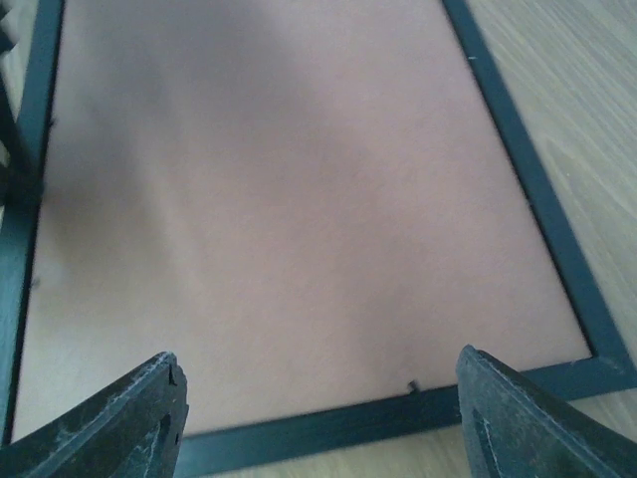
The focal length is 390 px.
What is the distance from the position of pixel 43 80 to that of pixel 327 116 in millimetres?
211

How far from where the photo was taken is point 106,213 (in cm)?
25.2

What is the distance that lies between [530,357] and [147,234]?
0.817 ft

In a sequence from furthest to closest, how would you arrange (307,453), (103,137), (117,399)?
(103,137) > (307,453) > (117,399)

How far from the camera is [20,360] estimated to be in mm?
216

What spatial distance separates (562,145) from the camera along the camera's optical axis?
29.2cm

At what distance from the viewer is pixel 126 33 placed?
31.5 cm

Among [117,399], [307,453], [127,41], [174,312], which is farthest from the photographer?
[127,41]

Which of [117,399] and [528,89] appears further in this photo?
[528,89]

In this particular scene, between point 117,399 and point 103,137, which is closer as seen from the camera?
point 117,399

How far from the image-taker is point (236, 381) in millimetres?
220

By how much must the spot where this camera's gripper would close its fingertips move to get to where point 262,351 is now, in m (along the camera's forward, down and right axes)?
(0.131, 0.031, -0.034)

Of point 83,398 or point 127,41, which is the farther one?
point 127,41

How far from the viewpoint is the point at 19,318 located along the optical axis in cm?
22.2

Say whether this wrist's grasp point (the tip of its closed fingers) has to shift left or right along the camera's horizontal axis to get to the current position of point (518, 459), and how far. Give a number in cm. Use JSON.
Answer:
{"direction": "right", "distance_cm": 3.6}

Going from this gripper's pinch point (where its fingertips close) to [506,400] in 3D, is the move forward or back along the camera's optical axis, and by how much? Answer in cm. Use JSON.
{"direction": "back", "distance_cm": 2.3}

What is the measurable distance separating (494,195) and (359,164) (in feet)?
0.317

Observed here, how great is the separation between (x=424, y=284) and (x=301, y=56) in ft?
0.684

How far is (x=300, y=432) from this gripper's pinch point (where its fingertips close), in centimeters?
13.5

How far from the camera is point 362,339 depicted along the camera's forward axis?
234mm

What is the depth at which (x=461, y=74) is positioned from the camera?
31.5 centimetres

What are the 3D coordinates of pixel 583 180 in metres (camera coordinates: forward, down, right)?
(0.281, -0.044, 0.192)

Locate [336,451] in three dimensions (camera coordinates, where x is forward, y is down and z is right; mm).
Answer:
(212, 116, 9)

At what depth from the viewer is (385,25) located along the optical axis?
1.082 feet

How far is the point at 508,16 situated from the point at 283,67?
211 mm

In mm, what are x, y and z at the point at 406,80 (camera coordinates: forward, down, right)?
(309, -128, 69)

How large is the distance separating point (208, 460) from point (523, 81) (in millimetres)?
353
